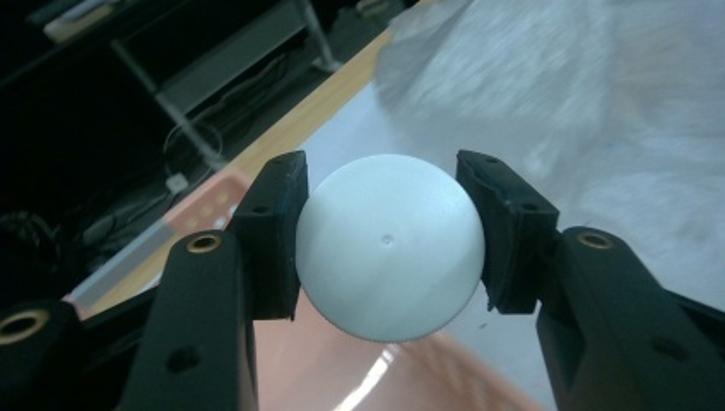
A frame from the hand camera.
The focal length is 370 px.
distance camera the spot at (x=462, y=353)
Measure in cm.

15.6 cm or so.

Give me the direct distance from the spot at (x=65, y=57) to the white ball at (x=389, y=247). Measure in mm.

That's roughly 1023 mm.

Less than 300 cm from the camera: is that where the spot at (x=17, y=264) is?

yes

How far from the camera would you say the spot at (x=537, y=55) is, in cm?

Roughly 38.5 cm.

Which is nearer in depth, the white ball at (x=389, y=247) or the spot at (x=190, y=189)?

The white ball at (x=389, y=247) is nearer.

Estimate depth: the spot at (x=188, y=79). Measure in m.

Somewhere near 1.495 m.

